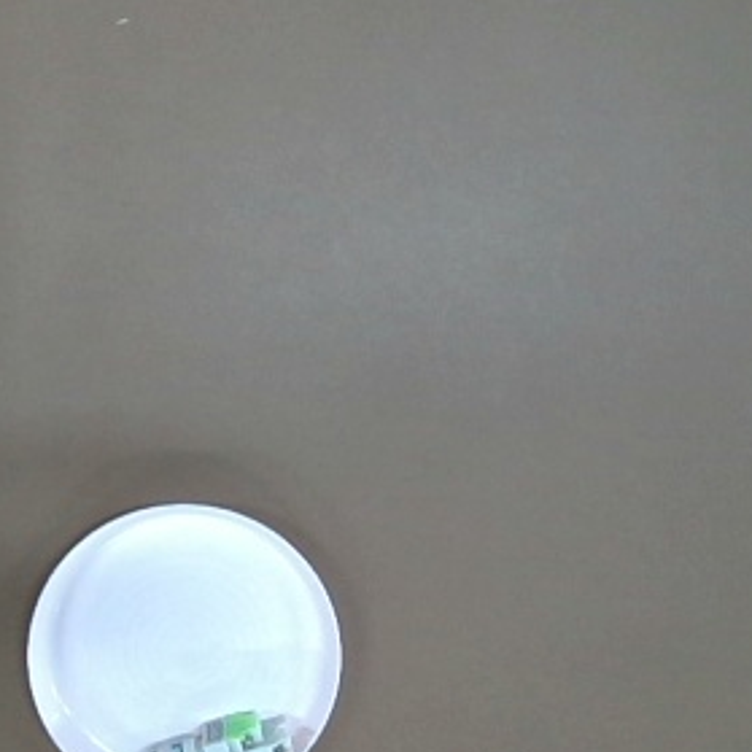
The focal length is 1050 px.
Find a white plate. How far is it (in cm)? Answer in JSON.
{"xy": [181, 618], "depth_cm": 62.5}
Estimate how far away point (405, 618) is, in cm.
62.8
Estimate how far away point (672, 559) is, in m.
0.63
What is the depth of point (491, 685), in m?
0.63
